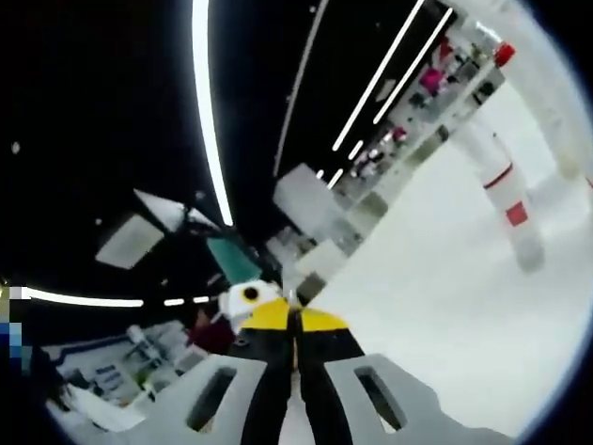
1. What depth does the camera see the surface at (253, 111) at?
Estimated at 280.5 centimetres.
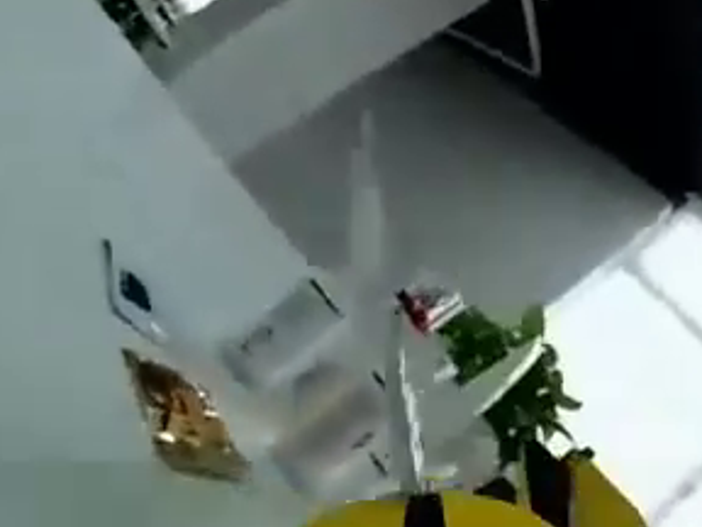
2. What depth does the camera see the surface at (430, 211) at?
Estimated at 303.6 centimetres.
